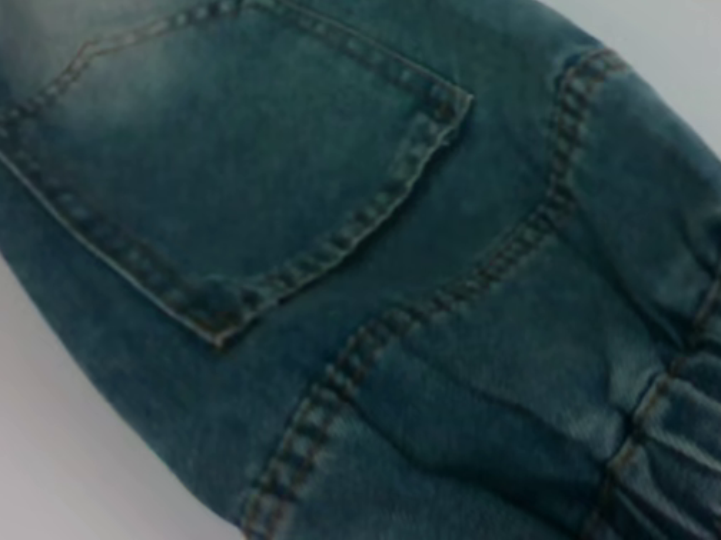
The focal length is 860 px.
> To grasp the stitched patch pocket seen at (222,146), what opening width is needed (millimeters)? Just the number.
113
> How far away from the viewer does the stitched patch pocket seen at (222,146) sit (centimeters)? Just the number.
29.1
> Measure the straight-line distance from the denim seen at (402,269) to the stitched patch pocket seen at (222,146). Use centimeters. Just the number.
7.8
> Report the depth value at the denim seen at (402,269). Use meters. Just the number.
0.263
